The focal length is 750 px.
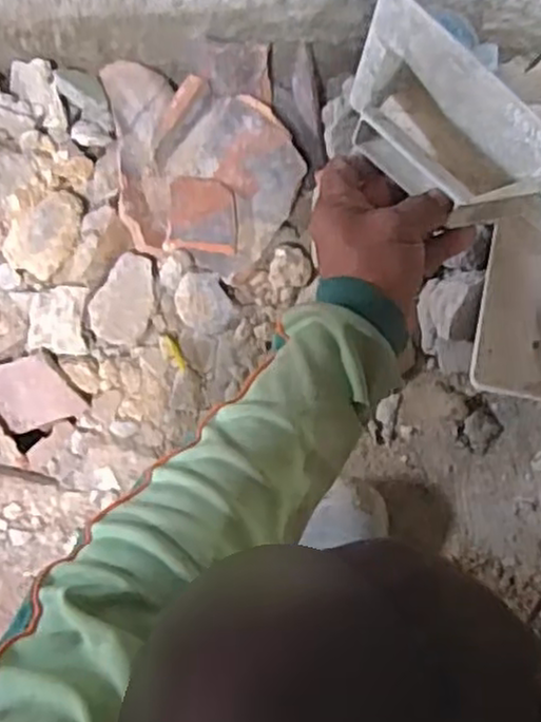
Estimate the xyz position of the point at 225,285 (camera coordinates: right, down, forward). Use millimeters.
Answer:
(-40, -65, 681)

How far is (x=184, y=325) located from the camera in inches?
27.06

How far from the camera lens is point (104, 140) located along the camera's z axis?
2.345ft

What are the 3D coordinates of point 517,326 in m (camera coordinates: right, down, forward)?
(0.176, -0.022, 0.527)

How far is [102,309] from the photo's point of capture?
686 mm

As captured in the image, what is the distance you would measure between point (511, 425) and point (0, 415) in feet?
1.506

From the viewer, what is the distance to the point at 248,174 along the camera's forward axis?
66.6 centimetres

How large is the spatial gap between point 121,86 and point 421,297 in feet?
1.118

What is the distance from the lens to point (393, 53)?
0.501 m

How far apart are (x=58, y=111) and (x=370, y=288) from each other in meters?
0.409

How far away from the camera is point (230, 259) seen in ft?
2.209

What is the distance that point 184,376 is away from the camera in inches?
27.10

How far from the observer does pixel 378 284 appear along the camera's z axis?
441 millimetres

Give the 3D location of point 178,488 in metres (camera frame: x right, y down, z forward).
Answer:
(-0.047, 0.067, 0.385)

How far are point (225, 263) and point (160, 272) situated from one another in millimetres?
61

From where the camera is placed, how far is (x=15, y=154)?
0.714 metres
